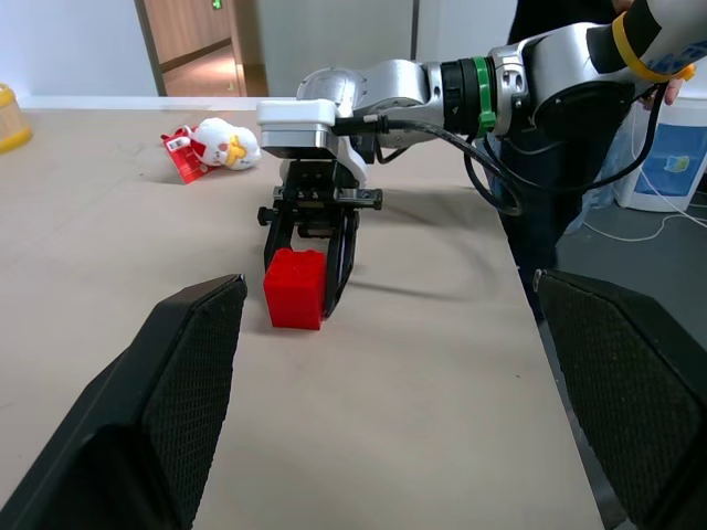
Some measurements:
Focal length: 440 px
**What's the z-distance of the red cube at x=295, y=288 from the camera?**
9.9 inches.

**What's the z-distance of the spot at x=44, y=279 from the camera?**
12.9 inches.

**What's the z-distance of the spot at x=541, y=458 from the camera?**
7.9 inches.

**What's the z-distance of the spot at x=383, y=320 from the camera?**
11.0 inches.

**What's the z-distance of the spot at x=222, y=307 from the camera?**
3.4 inches.

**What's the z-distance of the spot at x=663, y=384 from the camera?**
2.4 inches.

